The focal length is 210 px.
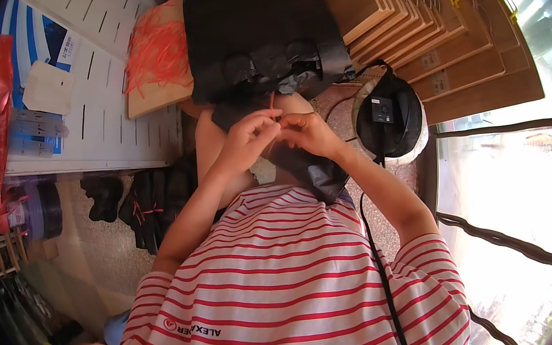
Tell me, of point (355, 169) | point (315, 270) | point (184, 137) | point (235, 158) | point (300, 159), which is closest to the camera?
point (315, 270)

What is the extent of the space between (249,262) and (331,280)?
0.311 feet

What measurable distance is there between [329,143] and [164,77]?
457 millimetres

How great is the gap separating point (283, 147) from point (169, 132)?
636 mm

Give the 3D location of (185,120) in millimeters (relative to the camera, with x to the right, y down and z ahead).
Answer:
(-455, -260, 961)

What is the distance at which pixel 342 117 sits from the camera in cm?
91.4

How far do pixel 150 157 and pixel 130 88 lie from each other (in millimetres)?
257

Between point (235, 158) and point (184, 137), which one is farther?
point (184, 137)

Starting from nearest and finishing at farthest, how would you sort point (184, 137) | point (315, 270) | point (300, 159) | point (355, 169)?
point (315, 270), point (355, 169), point (300, 159), point (184, 137)

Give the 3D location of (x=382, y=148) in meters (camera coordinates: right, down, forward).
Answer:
(0.319, -0.072, 0.568)

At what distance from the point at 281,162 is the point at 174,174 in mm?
546

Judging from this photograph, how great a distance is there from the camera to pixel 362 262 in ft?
0.679

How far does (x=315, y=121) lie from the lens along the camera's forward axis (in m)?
0.362

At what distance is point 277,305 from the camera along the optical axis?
172 millimetres

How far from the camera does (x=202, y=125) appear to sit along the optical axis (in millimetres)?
463

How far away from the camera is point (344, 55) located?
1.304 ft

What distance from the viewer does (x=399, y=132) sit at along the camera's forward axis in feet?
1.760

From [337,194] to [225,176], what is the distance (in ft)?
0.782

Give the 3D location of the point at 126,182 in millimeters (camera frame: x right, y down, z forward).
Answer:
(-823, 62, 938)

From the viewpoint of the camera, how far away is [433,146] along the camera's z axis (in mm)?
814

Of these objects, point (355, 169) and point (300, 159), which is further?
point (300, 159)

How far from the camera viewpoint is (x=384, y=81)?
1.785 feet
